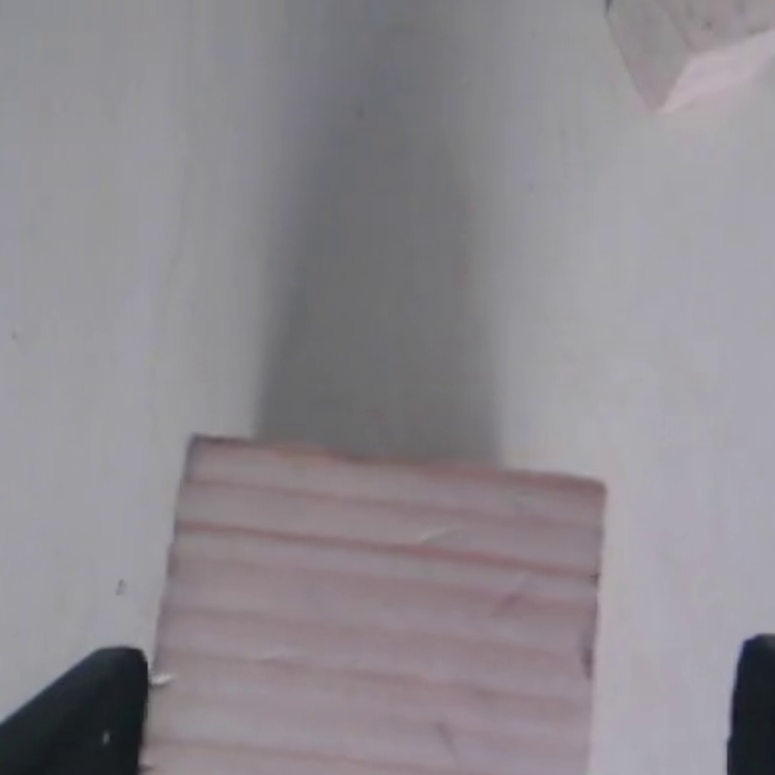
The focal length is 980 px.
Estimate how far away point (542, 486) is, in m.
0.12
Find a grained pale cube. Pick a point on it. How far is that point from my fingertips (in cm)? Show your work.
Where the fingertips would meet: at (445, 718), depth ≈ 12.0 cm
Grained pale cube: at (370, 708), depth ≈ 11.0 cm
Ahead = object depth - fingertip depth = 11.0 - 12.0 = -1.0 cm
Right of the fingertips ≈ -0.8 cm
Down from the fingertips ≈ -0.4 cm
Distance = sqrt(ahead^2 + right^2 + down^2) = sqrt((-1.0)^2 + (-0.8)^2 + (-0.4)^2) = 1.3 cm
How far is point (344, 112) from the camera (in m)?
0.33
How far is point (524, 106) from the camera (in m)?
0.33
